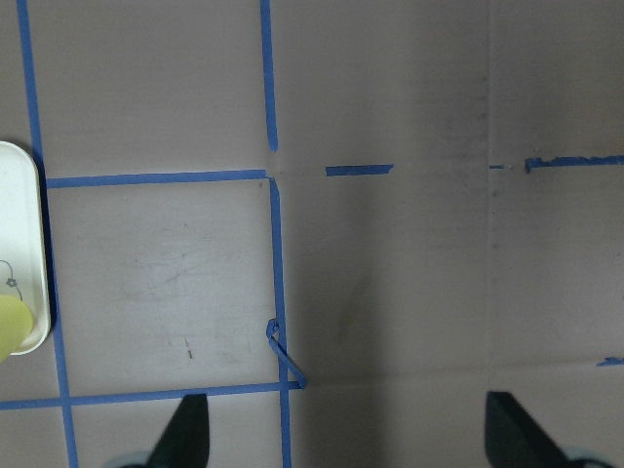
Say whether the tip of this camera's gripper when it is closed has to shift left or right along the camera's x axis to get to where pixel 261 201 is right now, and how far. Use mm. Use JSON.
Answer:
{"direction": "left", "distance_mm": 70}

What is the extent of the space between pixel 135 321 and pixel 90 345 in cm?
5.6

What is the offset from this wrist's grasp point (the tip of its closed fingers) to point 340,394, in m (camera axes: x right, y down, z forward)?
(0.017, 0.128, 0.361)

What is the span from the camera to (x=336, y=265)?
1.648 ft

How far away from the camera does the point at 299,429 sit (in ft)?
1.716

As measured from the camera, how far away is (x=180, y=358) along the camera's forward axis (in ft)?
1.647

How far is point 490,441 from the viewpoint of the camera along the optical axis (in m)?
0.142

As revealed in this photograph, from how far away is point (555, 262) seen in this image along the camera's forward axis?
1.711 ft

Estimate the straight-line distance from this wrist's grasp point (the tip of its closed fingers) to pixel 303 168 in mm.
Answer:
351

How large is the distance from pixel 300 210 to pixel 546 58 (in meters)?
0.316

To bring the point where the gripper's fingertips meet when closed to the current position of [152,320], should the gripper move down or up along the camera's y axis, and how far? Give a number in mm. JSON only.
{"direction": "down", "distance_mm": 37}

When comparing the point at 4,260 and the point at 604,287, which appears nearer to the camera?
the point at 4,260

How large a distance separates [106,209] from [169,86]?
145mm

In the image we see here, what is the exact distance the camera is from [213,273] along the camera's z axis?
0.493m

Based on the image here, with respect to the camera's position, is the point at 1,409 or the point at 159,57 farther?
the point at 1,409

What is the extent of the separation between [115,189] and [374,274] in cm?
29.4

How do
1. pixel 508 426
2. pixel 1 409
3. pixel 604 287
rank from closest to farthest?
pixel 508 426 < pixel 1 409 < pixel 604 287

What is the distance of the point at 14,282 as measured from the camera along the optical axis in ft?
1.557

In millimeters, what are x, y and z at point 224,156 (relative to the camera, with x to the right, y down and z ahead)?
(-97, -82, 479)

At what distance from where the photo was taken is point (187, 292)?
49.3 centimetres

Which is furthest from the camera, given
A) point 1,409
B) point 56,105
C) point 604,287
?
point 604,287

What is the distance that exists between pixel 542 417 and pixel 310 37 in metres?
0.517

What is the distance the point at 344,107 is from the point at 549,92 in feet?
0.750

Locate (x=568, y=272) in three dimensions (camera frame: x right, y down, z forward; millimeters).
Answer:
(294, 45, 524)

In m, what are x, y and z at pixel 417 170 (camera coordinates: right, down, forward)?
(0.112, -0.070, 0.496)

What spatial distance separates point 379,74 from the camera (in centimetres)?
48.0

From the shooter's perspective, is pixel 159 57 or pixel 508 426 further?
pixel 159 57
